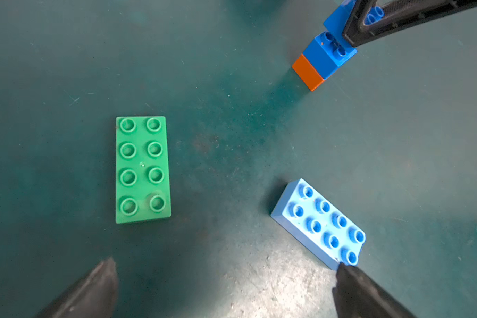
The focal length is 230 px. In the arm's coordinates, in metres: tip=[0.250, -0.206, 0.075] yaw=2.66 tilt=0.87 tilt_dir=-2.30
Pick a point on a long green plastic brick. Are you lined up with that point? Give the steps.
Long green plastic brick: at (143, 169)
Spot straight below the gripper: (200, 265)
Offset right in the image ≈ -0.040 m
Offset up in the image ≈ 0.053 m
Image right, in the arm's axes = (cos(yaw), sin(yaw)) = (cos(2.66), sin(2.66)) = (-0.886, 0.463)
Image up, in the arm's axes = (-sin(yaw), cos(yaw)) = (-0.463, -0.886)
Move = offset right * image right + offset up * image up = -0.040 * (-0.886, 0.463) + 0.053 * (-0.463, -0.886) = (0.011, -0.065) m
Target = tip + move = (0.250, -0.206) + (0.011, -0.065) = (0.261, -0.271) m
Length of the move = sqrt(0.011^2 + (-0.065)^2) = 0.066 m
Lined up (within 0.02 m)? 0.066 >= 0.02, so no
